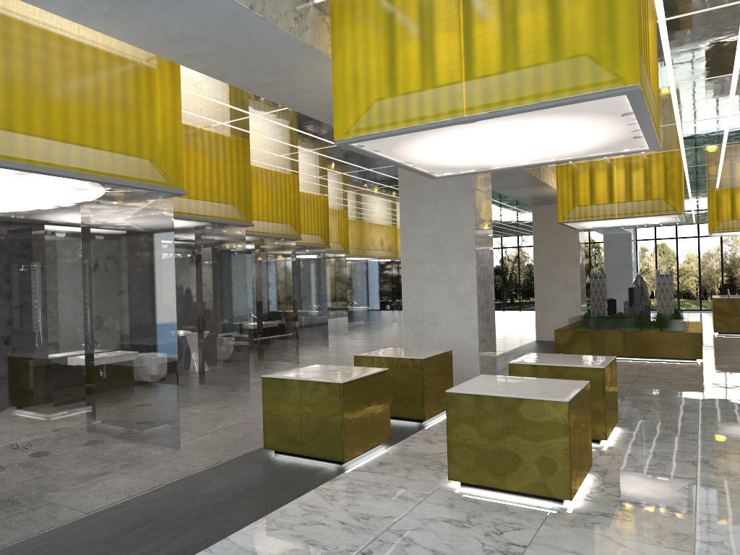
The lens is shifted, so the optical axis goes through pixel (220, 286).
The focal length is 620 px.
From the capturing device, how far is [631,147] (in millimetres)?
8135

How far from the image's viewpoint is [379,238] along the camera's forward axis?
3553 cm

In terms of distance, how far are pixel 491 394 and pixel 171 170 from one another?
5250 millimetres

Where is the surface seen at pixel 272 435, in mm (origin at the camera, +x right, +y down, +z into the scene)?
(732, 2116, 8789)

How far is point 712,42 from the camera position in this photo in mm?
9188

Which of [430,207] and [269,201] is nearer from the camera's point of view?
[430,207]

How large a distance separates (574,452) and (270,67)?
5.89 meters

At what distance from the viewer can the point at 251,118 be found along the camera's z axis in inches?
501

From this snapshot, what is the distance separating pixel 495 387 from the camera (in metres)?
7.38

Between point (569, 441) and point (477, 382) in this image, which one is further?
point (477, 382)

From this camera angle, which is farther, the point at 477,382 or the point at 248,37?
the point at 477,382

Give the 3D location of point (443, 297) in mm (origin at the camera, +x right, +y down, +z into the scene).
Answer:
(4800, 225, 13265)

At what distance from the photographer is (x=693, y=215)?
119 feet

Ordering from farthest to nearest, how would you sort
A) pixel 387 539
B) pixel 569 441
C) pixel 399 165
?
pixel 399 165 > pixel 569 441 > pixel 387 539

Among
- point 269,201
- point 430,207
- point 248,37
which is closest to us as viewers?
point 248,37

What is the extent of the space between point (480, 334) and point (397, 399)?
133 inches

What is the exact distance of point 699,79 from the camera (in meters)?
10.9

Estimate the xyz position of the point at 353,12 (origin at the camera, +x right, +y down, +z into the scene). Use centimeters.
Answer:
(158, -323, 727)

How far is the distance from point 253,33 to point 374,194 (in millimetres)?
17639

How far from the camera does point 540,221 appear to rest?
2450cm

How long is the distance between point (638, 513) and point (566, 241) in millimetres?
20267

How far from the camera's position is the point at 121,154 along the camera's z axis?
836cm

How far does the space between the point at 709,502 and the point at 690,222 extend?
43.3 m
